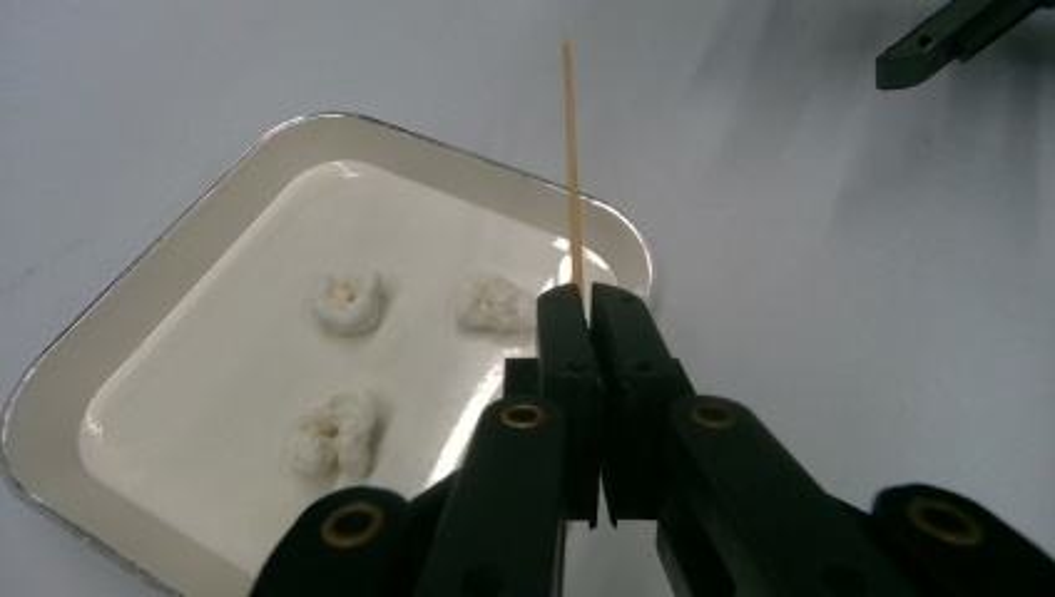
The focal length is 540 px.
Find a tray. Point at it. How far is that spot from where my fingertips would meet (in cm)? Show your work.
Where the fingertips would meet: pixel (573, 334), depth ≈ 11.4 cm
Tray: pixel (160, 401), depth ≈ 16.4 cm
Ahead = object depth - fingertip depth = 16.4 - 11.4 = 5.0 cm
Right of the fingertips ≈ -12.2 cm
Down from the fingertips ≈ 2.4 cm
Total distance = √(ahead² + right² + down²) = √(5.0² + (-12.2)² + 2.4²) = 13.4 cm
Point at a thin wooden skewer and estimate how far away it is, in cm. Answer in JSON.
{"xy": [568, 80], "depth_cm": 23.3}
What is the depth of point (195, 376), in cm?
16.8
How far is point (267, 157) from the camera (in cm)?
19.7
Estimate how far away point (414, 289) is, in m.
0.18
